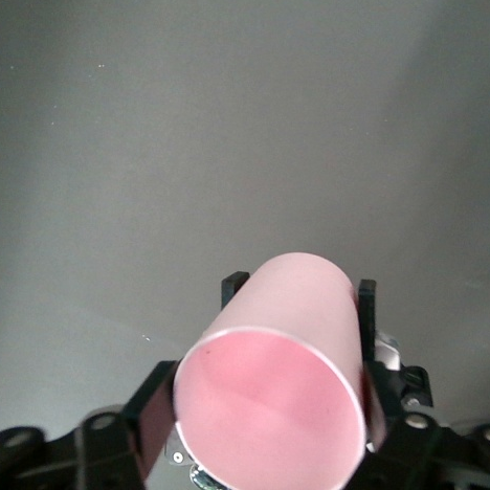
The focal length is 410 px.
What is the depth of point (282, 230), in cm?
58.1
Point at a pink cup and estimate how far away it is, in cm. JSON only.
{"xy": [267, 391], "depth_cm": 17.2}
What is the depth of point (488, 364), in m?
0.711
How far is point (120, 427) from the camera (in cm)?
11.5
